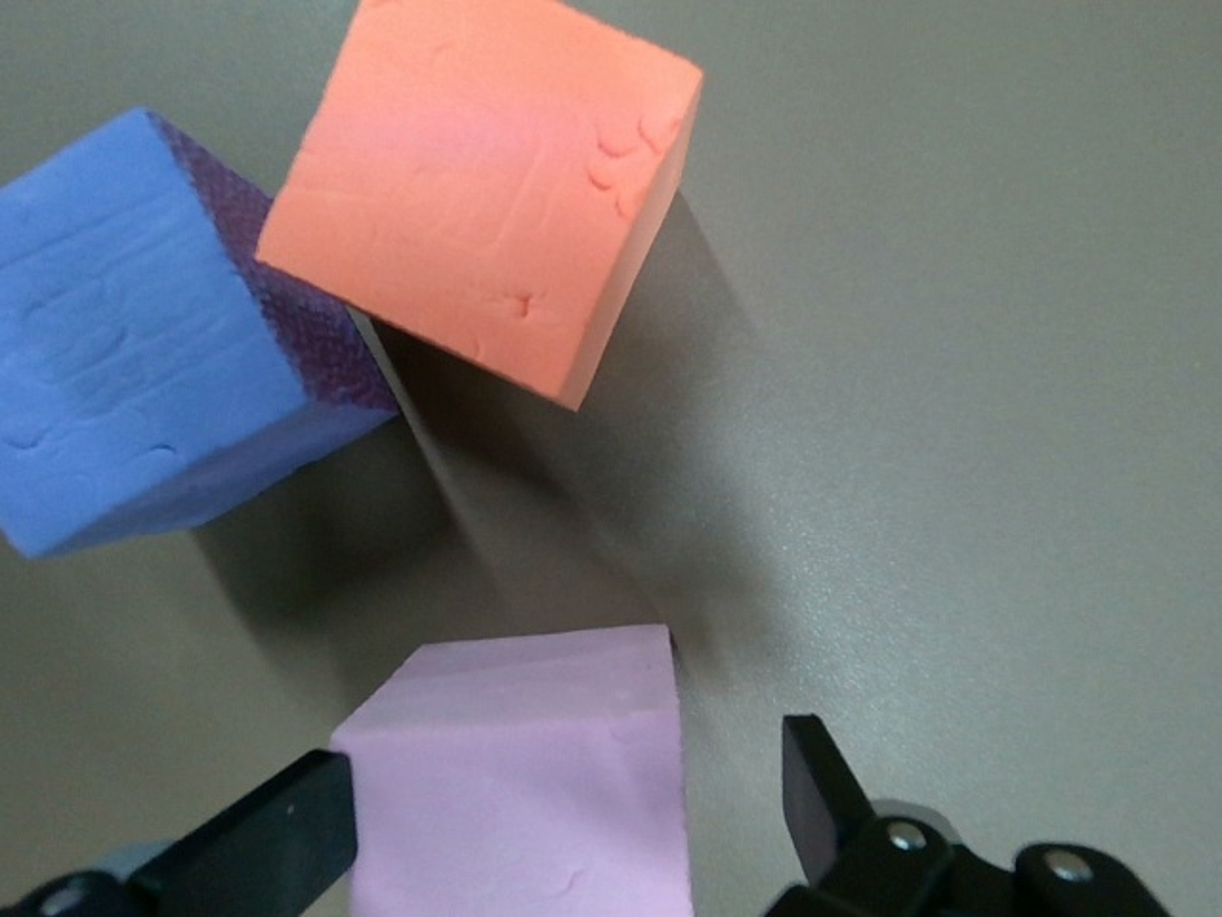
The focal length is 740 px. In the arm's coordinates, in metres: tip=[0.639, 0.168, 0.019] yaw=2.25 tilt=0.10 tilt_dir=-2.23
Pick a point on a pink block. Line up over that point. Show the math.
Pink block: pixel (520, 776)
Spot straight below the gripper: (566, 730)
Offset right in the picture ≈ -0.005 m
Offset up in the picture ≈ 0.007 m (measured in the arm's xy plane; from this camera angle, the point appears below the landing spot)
Picture right, in the arm's axes = (cos(yaw), sin(yaw)) = (cos(2.25), sin(2.25)) = (-0.628, 0.778)
Picture up, in the arm's axes = (-sin(yaw), cos(yaw)) = (-0.778, -0.628)
Move = offset right × picture right + offset up × picture up = -0.005 × (-0.628, 0.778) + 0.007 × (-0.778, -0.628) = (-0.002, -0.008) m
Goal = tip + move = (0.639, 0.168) + (-0.002, -0.008) = (0.637, 0.160) m
Distance to move = √((-0.002)² + (-0.008)²) = 0.008 m
Lined up already (within 0.02 m)? 0.008 < 0.02, so yes
